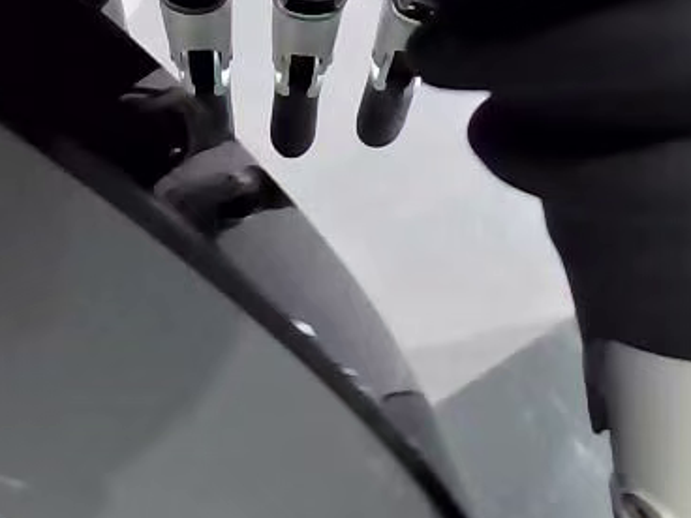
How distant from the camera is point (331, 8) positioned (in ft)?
0.39

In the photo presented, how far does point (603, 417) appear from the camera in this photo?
0.09 m

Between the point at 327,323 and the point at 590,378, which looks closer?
the point at 327,323

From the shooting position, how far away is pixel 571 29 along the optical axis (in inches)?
1.93

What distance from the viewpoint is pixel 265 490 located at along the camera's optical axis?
0.05m

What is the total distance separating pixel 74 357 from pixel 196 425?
0.01 metres

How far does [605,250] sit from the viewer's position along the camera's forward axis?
66mm

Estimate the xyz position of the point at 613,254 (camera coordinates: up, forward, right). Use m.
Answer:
(0.001, 0.065, 0.030)

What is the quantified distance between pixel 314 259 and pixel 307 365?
0.56 inches

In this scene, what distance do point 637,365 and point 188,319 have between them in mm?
60

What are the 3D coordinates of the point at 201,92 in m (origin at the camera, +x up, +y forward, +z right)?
(0.045, 0.149, -0.039)

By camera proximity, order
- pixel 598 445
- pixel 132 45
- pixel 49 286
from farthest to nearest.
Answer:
pixel 598 445 > pixel 132 45 > pixel 49 286

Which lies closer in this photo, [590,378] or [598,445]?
[590,378]

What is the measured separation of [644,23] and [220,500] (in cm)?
5.4

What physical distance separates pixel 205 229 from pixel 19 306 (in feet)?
0.05

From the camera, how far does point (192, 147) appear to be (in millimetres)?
53

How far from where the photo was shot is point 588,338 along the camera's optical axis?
3.21 inches

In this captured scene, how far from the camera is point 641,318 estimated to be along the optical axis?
0.07 m

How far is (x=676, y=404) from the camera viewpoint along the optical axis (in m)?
0.08

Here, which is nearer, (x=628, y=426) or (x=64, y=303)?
(x=64, y=303)

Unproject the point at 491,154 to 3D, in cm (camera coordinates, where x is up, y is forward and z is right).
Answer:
(1.3, 6.9, 1.7)

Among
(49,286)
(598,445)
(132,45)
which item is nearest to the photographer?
(49,286)

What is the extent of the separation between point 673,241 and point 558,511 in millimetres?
122
